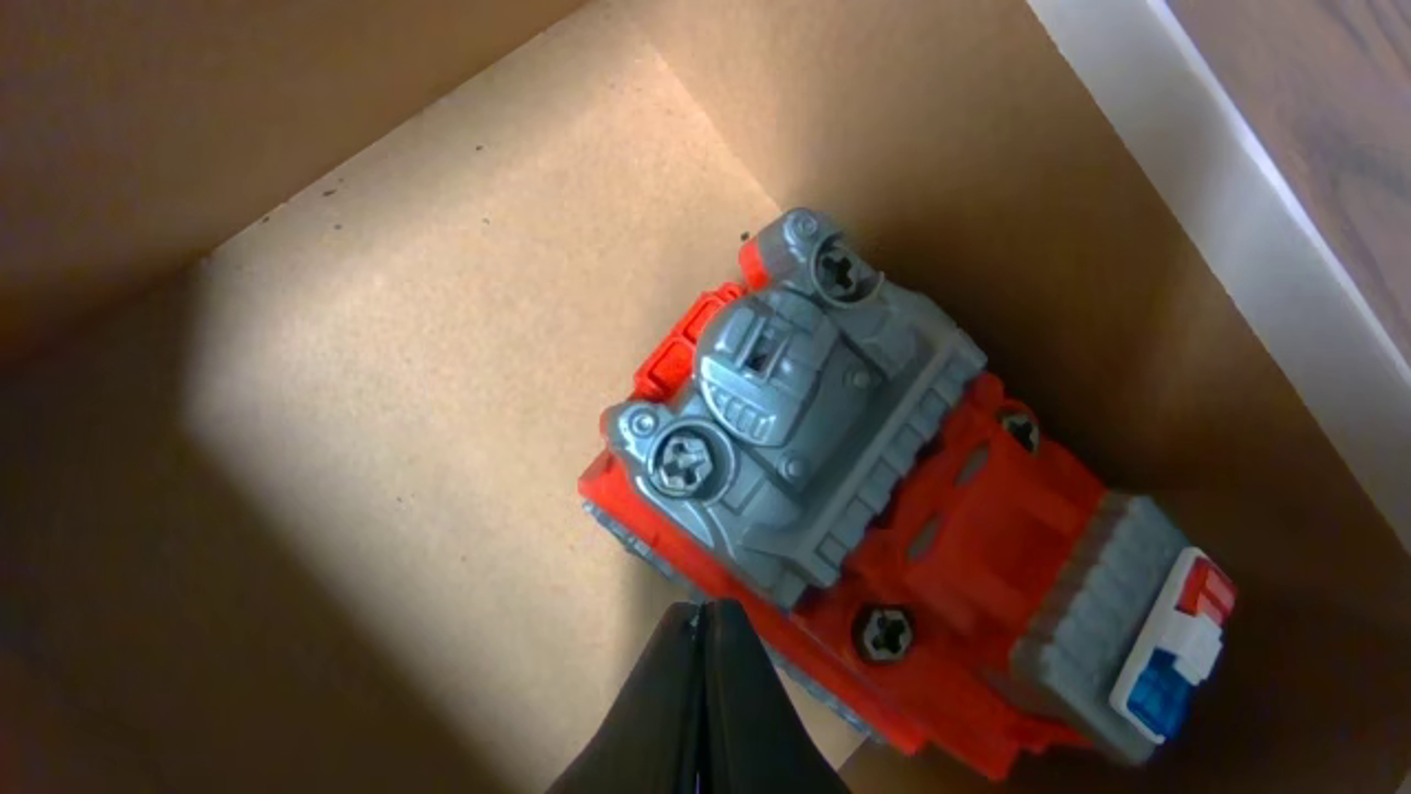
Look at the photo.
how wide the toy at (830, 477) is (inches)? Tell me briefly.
To fit around the toy at (830, 477), the fingers should spread 2.4 inches.

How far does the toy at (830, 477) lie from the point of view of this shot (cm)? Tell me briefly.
Relative to the camera, the toy at (830, 477) sits at a depth of 10.8 centimetres.

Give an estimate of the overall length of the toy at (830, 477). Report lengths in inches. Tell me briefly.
The span of the toy at (830, 477) along its longest direction is 3.6 inches.

